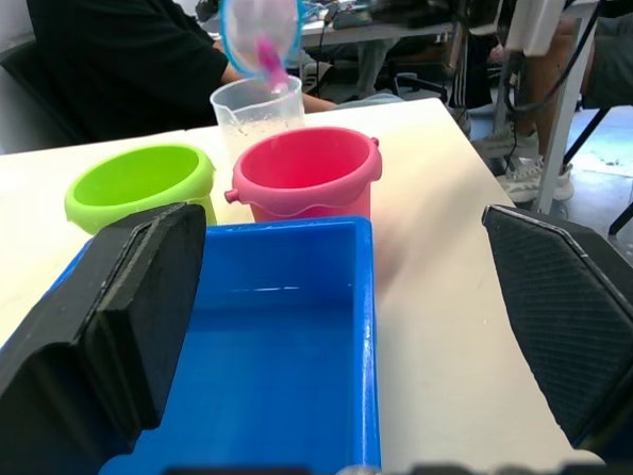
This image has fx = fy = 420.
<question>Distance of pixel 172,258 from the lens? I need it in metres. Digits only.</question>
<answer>0.074</answer>
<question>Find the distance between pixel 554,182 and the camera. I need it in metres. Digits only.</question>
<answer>1.288</answer>
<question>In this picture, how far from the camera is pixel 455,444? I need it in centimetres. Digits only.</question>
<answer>19.4</answer>
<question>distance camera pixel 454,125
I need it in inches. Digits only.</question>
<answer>19.4</answer>
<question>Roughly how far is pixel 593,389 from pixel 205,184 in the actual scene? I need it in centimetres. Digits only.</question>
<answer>28.8</answer>
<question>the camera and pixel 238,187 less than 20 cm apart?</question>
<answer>no</answer>
